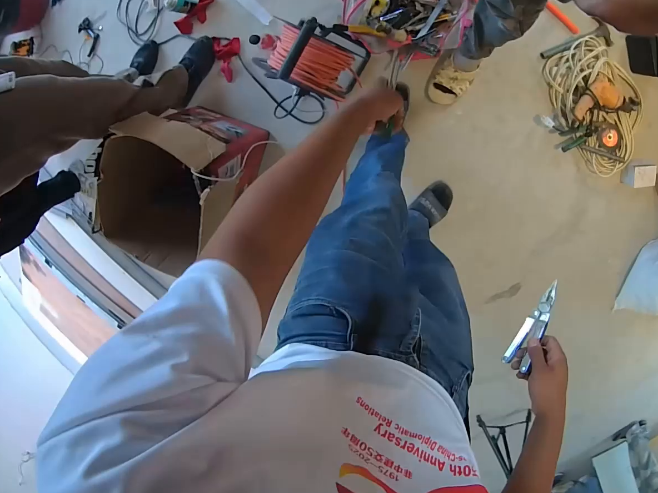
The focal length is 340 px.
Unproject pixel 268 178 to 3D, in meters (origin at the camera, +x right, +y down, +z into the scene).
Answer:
(-0.058, -0.063, 0.313)

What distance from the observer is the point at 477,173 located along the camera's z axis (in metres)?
1.104

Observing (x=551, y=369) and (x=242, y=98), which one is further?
(x=242, y=98)

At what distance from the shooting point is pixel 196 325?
20.9cm

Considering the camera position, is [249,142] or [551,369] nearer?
[551,369]

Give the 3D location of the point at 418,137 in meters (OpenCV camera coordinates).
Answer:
(0.290, -0.362, 1.060)

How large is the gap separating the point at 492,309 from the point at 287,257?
1.329m

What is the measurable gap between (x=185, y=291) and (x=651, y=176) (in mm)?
1495

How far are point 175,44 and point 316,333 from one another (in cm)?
116.7

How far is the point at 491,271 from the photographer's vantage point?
4.295ft

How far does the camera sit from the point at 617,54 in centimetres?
74.9

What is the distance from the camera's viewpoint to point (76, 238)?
4.622 ft

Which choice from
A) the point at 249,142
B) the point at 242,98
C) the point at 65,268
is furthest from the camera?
the point at 65,268

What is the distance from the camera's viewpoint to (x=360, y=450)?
27.3cm

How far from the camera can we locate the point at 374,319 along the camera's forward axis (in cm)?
48.0

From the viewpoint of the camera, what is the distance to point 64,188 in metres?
1.273

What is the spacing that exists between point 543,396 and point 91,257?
6.003 feet

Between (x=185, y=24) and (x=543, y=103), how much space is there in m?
1.292

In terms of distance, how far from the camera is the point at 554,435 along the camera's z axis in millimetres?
340

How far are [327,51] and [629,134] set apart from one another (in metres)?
1.128

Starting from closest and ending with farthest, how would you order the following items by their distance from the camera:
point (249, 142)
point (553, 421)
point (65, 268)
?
point (553, 421) < point (249, 142) < point (65, 268)

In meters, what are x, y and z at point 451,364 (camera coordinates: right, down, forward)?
(0.194, 0.195, 0.509)
